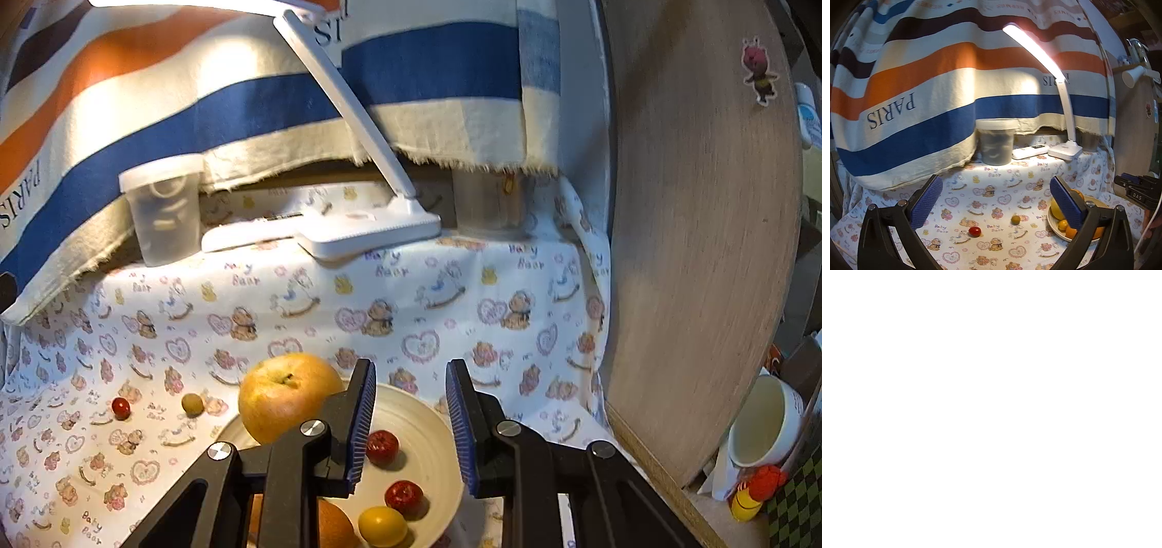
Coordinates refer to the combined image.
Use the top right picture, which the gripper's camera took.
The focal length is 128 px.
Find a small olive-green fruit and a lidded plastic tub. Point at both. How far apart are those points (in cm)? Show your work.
Small olive-green fruit: at (1015, 219), depth ≈ 26.6 cm
Lidded plastic tub: at (997, 143), depth ≈ 29.2 cm
Gap across the image ≈ 19.5 cm
Depth gap = 29.2 − 26.6 = 2.6 cm
Distance = √(gap across the image² + depth gap²) = √(19.5² + 2.6²) = 19.7 cm
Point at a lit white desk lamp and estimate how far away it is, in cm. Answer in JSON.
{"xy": [1065, 150], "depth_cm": 32.9}
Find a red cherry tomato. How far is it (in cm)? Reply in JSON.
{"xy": [974, 230], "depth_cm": 22.7}
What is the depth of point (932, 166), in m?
0.223
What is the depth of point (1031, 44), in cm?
18.7
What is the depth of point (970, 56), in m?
0.229
